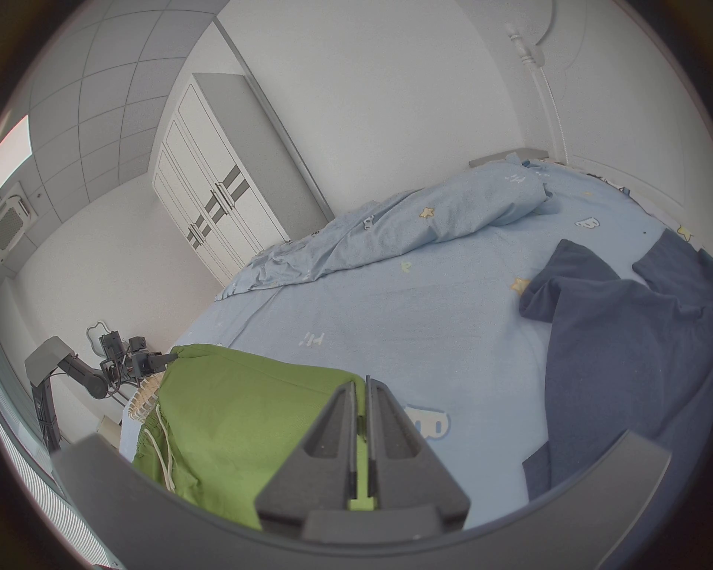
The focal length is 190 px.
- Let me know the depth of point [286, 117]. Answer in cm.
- about 117 cm
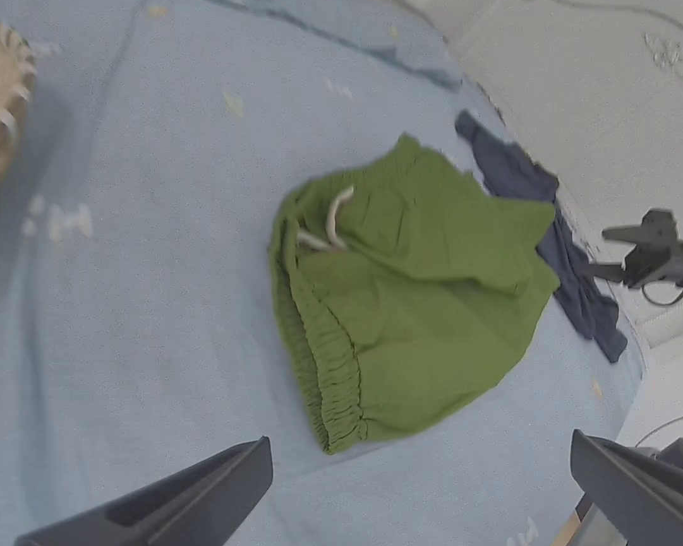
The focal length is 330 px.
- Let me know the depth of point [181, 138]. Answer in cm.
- about 29 cm
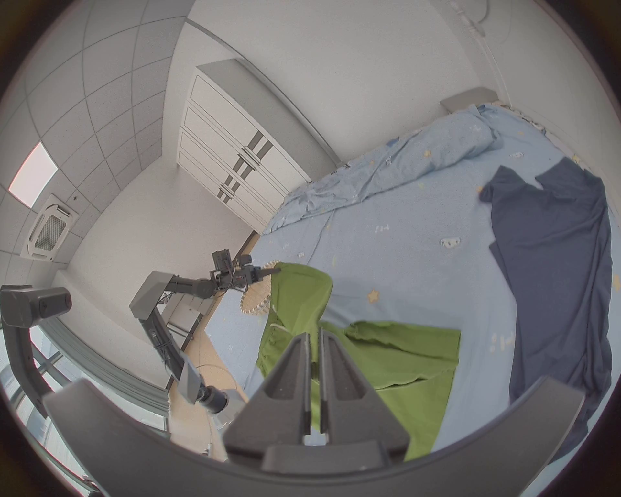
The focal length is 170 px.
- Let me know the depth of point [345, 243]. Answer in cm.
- about 62 cm
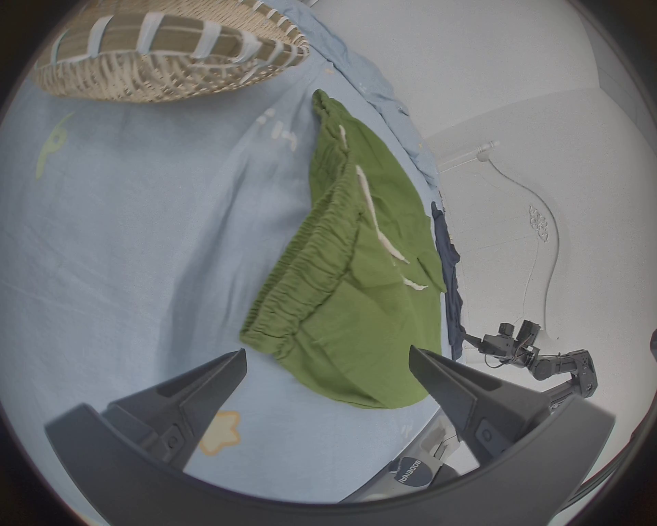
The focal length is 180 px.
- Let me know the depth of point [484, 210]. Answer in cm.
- about 83 cm
